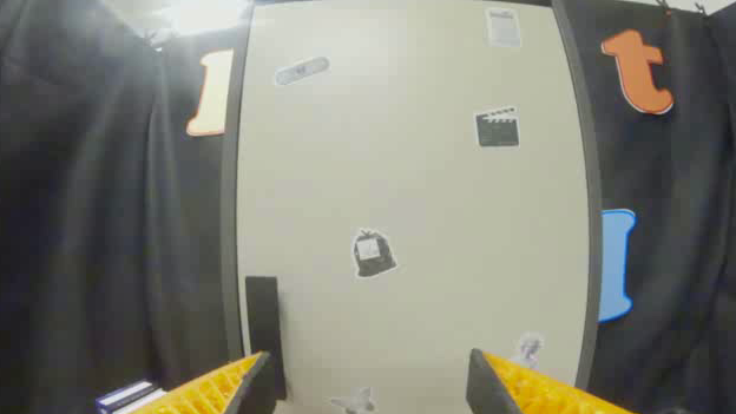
1. Between the spot at pixel [191, 39] and the spot at pixel [648, 11], how far is it?
Options: 1561 millimetres | 4041 millimetres | 2511 millimetres
1561 millimetres
2. Between the spot at pixel [557, 302] and the spot at pixel [355, 153], how far is it?
Options: 267 millimetres | 127 millimetres
267 millimetres
3. Between the spot at pixel [236, 214] and the spot at pixel [341, 231], how far is it?
Options: 107 millimetres | 216 millimetres
107 millimetres
4. Does the spot at pixel [191, 39] sit beyond the 2000 millimetres mark from the camera?
Options: Yes | No
No
5. camera to the spot at pixel [557, 302] distance pls
Options: 712 millimetres | 348 millimetres | 1457 millimetres | 170 millimetres
348 millimetres
6. Find which of the spot at pixel [648, 11] and the spot at pixel [459, 229] lies farther from the camera.
Options: the spot at pixel [459, 229] | the spot at pixel [648, 11]
the spot at pixel [648, 11]
7. For this image, determine the depth of the spot at pixel [236, 214].
Options: 569 millimetres | 369 millimetres | 239 millimetres
369 millimetres
